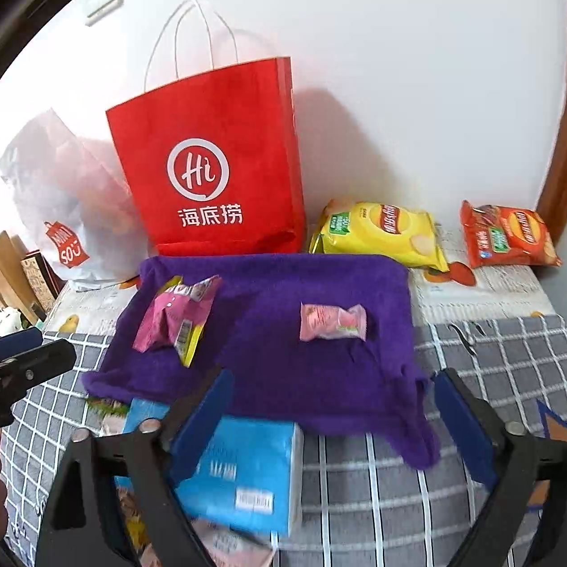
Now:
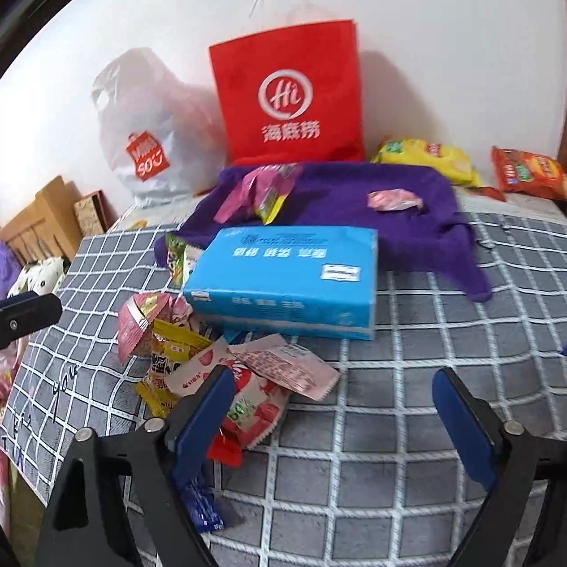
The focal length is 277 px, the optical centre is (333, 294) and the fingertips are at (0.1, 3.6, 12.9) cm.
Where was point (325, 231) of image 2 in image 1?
[236, 436]
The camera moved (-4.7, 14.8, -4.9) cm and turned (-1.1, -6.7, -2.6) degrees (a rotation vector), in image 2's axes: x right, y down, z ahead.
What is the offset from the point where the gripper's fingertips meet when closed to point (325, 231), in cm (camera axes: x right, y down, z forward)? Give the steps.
Same point in image 1: (236, 436)
Lens distortion: too large to triangulate
Estimated depth ≈ 23.1 cm
Right of the camera = (x - centre x) × depth / focal length = (325 - 333) × 23.1 / 277 = -0.7 cm
Down from the camera = (y - centre y) × depth / focal length = (231 - 294) × 23.1 / 277 = -5.3 cm
From the fingertips = (right, down, depth) - fingertips = (-0.7, -5.3, 23.1) - (0.1, 3.6, 12.9) = (-0.8, -8.9, 10.2) cm
Between the fingers? no
